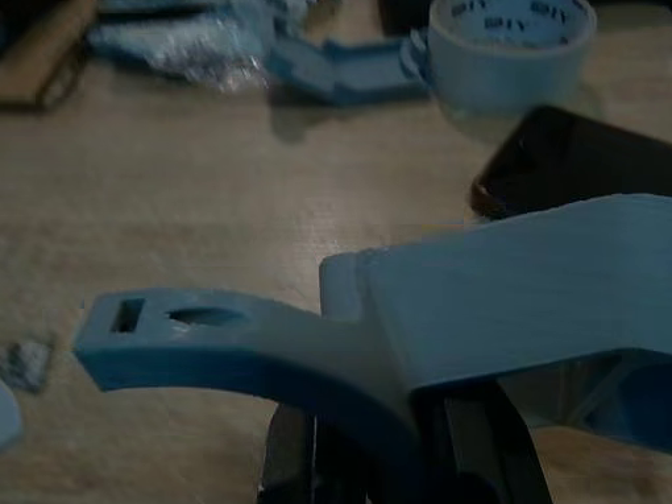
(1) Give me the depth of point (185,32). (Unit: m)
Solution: 0.292
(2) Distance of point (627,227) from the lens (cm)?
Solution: 8.1
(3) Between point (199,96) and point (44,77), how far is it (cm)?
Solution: 8.9
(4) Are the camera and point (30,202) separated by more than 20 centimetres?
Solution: Yes
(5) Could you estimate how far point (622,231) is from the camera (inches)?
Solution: 3.2
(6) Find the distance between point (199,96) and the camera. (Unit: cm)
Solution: 28.4
